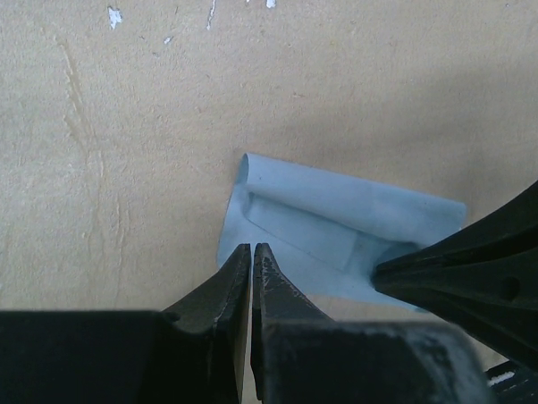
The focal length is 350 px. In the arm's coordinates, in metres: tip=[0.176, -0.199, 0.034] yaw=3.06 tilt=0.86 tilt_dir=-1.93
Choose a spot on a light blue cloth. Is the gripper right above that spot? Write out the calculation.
Light blue cloth: at (331, 225)
Spot straight below the gripper: (242, 243)
Gap right in the image ≈ 0.047 m
Gap up in the image ≈ 0.008 m
Image right, in the arm's axes = (cos(yaw), sin(yaw)) = (cos(3.06), sin(3.06)) = (-0.997, 0.082)
Image up, in the arm's axes = (-sin(yaw), cos(yaw)) = (-0.082, -0.997)
Move = gap right × image right + gap up × image up = 0.047 × (-0.997, 0.082) + 0.008 × (-0.082, -0.997) = (-0.048, -0.004) m
New position = tip + move = (0.176, -0.199) + (-0.048, -0.004) = (0.128, -0.203) m
Length of the move = √((-0.048)² + (-0.004)²) = 0.048 m
Lined up (within 0.02 m)? 0.048 ≥ 0.02, so no
